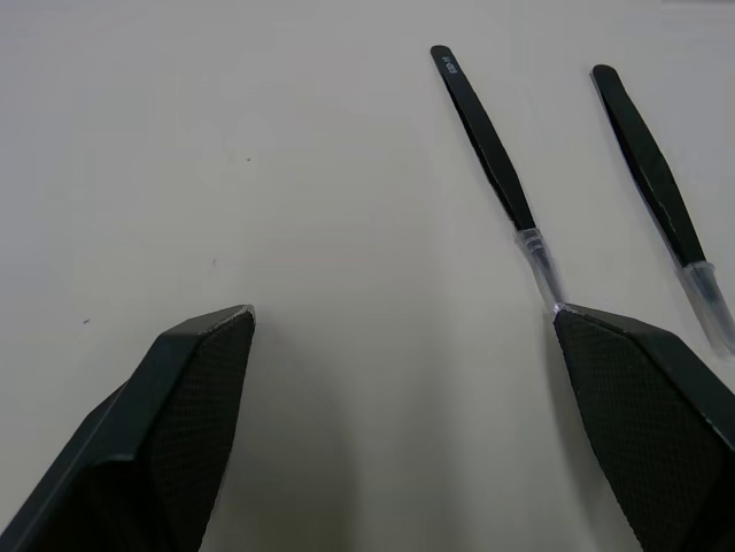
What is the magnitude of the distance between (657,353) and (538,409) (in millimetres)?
33

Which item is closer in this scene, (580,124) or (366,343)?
(366,343)

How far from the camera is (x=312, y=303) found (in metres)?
0.105

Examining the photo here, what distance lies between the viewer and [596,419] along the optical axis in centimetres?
8.0

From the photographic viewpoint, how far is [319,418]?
0.094 meters

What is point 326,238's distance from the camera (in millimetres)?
113

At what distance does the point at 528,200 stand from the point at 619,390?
60mm

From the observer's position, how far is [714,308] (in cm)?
10.4

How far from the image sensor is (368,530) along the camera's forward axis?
0.084m

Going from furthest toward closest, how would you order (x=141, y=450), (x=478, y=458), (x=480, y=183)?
1. (x=480, y=183)
2. (x=478, y=458)
3. (x=141, y=450)

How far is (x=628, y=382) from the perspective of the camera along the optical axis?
0.072 meters

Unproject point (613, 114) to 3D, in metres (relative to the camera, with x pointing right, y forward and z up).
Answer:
(0.075, 0.134, 0.048)

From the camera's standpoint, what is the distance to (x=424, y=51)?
0.143m

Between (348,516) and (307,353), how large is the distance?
0.034 meters

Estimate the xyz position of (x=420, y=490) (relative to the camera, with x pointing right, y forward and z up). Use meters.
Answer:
(0.011, 0.088, -0.042)

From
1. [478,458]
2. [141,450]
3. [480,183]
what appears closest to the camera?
[141,450]

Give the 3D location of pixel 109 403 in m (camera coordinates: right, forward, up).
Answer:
(-0.036, 0.064, -0.018)

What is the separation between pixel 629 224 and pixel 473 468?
7.7 cm

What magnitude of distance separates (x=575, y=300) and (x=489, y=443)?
4.0cm

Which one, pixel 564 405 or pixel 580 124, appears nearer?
pixel 564 405

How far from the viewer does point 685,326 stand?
0.345ft

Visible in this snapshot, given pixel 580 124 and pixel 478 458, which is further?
pixel 580 124
